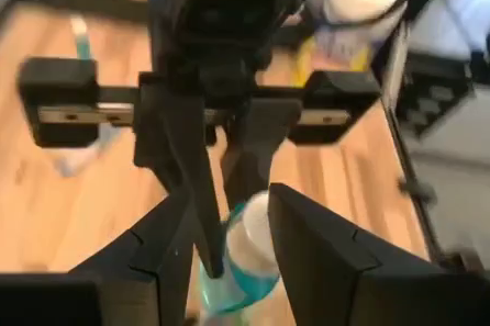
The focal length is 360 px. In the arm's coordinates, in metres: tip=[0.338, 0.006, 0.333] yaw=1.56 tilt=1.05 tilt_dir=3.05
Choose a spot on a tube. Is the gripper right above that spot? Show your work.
Tube: pixel (241, 254)
Spot straight below the gripper: (213, 247)
Error right in the image ~ 0.004 m
Error up in the image ~ -0.013 m
Image right, in the arm's axes = (cos(yaw), sin(yaw)) = (cos(1.56), sin(1.56)) = (0.011, 1.000)
Image up, in the arm's axes = (-sin(yaw), cos(yaw)) = (-1.000, 0.011)
Move = error right * image right + error up * image up = 0.004 * (0.011, 1.000) + (-0.013) * (-1.000, 0.011) = (0.013, 0.004) m
Goal = tip + move = (0.338, 0.006) + (0.013, 0.004) = (0.351, 0.010) m
Distance to move = sqrt(0.013**2 + 0.004**2) = 0.014 m
Lined up (within 0.02 m)? 0.014 < 0.02, so yes
